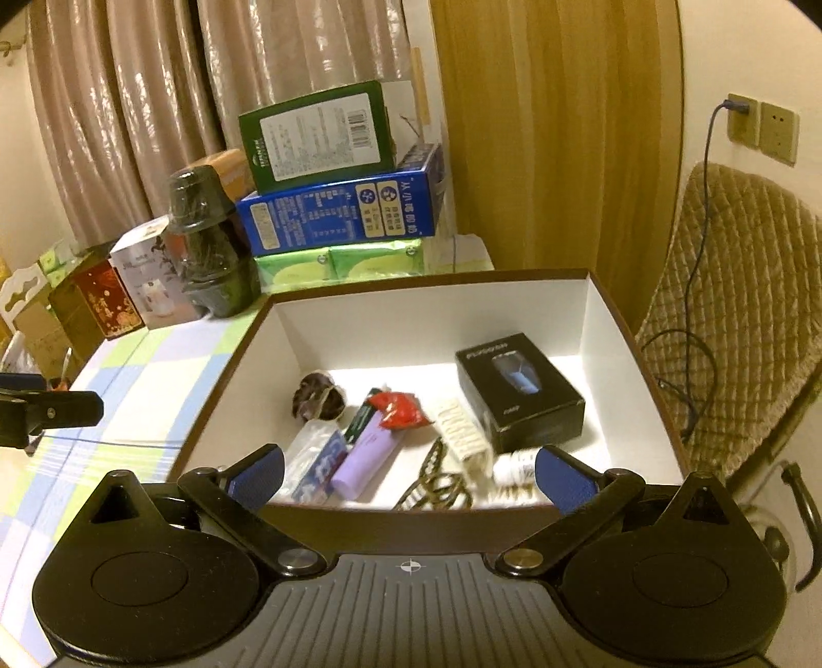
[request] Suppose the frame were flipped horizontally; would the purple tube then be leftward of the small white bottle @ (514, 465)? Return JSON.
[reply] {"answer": "no"}
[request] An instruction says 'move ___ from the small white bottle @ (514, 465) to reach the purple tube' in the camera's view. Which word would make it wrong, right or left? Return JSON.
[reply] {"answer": "right"}
